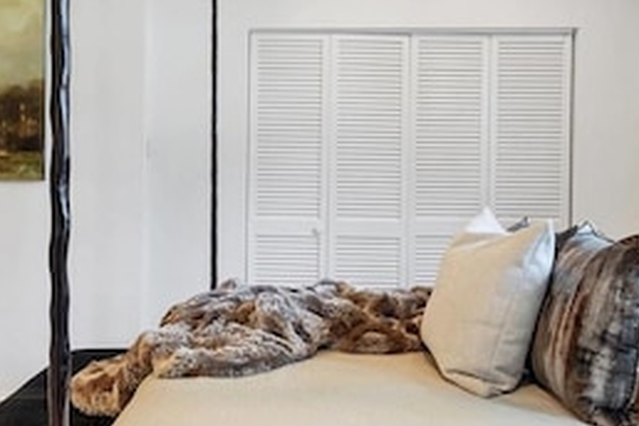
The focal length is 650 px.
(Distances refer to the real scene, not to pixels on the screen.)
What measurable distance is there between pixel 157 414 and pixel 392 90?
266cm

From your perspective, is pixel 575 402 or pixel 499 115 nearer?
pixel 575 402

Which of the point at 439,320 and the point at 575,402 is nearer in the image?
the point at 575,402

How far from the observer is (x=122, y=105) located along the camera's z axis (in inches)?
135

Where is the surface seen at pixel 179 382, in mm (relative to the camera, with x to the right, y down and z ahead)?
(-354, 417, 1609)

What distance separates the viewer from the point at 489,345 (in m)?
1.63

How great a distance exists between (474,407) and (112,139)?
2.59 metres

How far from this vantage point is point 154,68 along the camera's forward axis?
358cm

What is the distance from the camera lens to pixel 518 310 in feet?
5.38

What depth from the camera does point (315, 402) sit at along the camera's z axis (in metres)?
1.45

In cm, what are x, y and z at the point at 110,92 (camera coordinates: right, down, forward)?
(-115, -66, 343)

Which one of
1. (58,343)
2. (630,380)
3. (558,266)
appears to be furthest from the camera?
(558,266)

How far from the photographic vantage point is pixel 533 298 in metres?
1.65

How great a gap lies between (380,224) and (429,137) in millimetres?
559

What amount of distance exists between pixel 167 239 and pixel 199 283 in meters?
0.31

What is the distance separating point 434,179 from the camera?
145 inches

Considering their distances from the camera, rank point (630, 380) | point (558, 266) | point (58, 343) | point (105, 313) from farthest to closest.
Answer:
point (105, 313), point (558, 266), point (630, 380), point (58, 343)

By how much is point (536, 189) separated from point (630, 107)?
693 millimetres

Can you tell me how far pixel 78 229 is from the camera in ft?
11.2

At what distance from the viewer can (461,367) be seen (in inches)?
65.0

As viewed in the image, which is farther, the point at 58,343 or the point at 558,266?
the point at 558,266

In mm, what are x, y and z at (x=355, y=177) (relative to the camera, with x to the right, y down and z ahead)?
(187, -211, 3662)

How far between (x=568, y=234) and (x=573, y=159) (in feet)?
6.66
